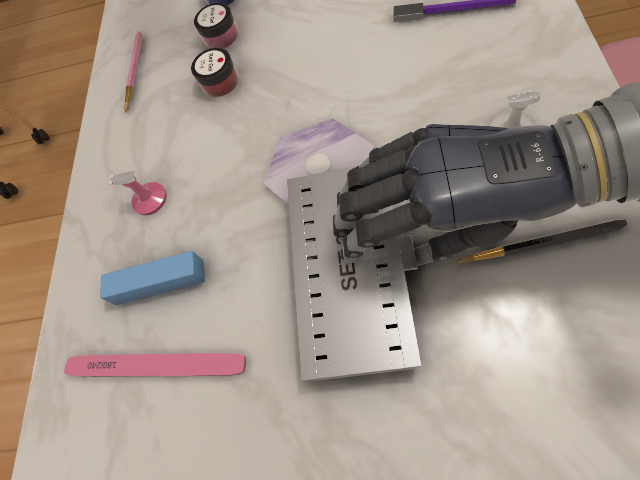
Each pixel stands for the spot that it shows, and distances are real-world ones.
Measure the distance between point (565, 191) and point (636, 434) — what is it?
0.184 m

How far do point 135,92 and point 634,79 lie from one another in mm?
794

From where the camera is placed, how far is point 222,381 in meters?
0.372

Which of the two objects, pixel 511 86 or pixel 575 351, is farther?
pixel 511 86

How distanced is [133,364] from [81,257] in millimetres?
143

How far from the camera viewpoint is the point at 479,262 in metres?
0.370

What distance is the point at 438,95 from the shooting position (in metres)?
0.451

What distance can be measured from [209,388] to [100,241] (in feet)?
0.685

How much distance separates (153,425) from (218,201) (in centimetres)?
21.9

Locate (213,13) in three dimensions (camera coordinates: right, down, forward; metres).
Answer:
(-0.132, -0.280, 0.531)

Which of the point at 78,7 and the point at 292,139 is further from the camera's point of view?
the point at 78,7

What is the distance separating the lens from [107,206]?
47.9 cm

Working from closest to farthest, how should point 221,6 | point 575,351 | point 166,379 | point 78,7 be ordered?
point 575,351
point 166,379
point 221,6
point 78,7

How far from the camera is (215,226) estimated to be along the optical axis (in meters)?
0.439

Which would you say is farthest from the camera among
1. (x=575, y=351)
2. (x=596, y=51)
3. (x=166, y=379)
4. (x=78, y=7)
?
(x=78, y=7)

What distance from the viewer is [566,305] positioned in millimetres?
342

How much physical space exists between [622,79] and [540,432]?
691 mm

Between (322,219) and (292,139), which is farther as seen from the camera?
(292,139)

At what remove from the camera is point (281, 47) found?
527 mm

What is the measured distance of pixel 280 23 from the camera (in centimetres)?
54.6

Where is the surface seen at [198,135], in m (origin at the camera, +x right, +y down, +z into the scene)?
(-0.140, -0.121, 0.495)

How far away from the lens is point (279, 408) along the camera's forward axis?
35.3 cm

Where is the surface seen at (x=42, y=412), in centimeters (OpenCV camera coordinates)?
(-25.4, 15.8, 39.4)
